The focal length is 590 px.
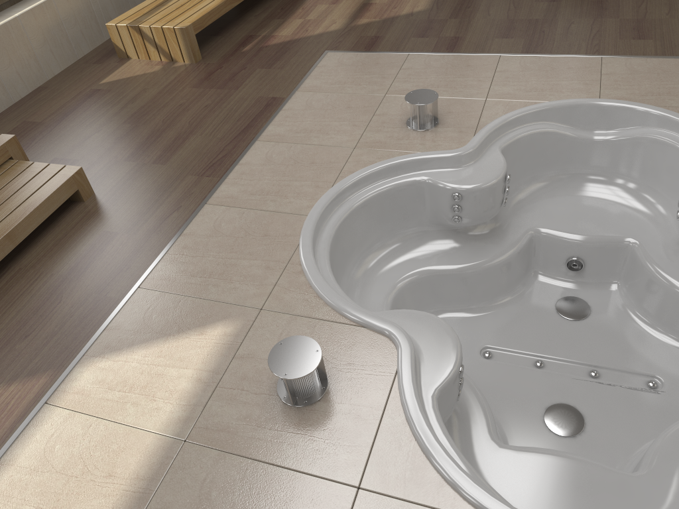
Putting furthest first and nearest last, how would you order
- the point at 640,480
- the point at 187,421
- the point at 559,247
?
the point at 559,247 → the point at 640,480 → the point at 187,421

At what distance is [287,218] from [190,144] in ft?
2.75

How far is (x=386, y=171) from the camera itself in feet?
8.09

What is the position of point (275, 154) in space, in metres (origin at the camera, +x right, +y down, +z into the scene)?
(-0.29, -0.46, 2.67)

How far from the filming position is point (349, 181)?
240cm

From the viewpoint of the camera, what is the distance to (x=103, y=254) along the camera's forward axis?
2273mm

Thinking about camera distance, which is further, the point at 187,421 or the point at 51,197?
the point at 51,197

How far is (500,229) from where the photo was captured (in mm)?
2667

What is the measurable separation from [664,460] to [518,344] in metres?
0.78

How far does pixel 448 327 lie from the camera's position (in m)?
1.85

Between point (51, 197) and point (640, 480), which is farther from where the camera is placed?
point (51, 197)

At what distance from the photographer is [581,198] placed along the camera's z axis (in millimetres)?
2773

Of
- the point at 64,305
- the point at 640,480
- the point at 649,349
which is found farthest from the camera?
the point at 649,349

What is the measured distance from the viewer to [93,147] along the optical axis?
2.94 metres

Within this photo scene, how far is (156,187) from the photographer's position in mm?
2584

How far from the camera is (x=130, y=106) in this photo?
3.25 m

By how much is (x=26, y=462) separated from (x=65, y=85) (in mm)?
2672

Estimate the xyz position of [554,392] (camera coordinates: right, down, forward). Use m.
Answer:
(0.84, 0.54, 2.30)

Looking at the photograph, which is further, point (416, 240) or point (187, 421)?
point (416, 240)

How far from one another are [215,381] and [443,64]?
218 centimetres

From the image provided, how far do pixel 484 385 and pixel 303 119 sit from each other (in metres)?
1.50

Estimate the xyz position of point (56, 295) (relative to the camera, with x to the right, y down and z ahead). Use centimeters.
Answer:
(-102, 15, 213)

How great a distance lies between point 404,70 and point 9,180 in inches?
78.0
